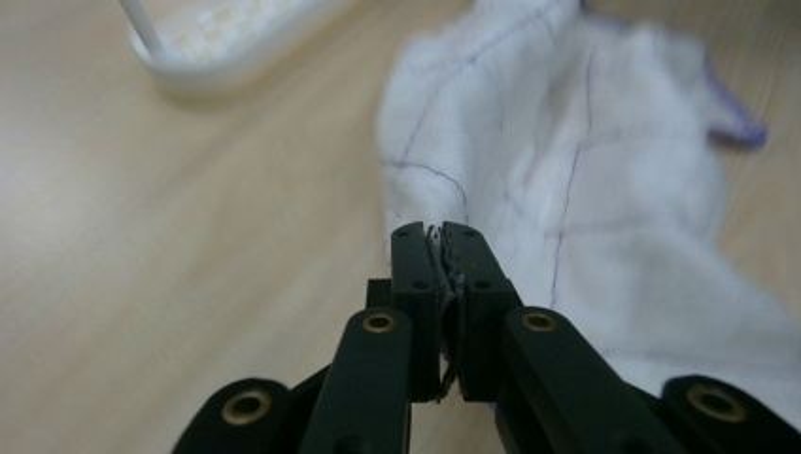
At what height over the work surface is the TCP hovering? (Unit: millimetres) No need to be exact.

44mm

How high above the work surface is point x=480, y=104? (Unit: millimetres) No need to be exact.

29mm

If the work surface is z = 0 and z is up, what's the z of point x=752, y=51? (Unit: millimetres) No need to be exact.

0mm

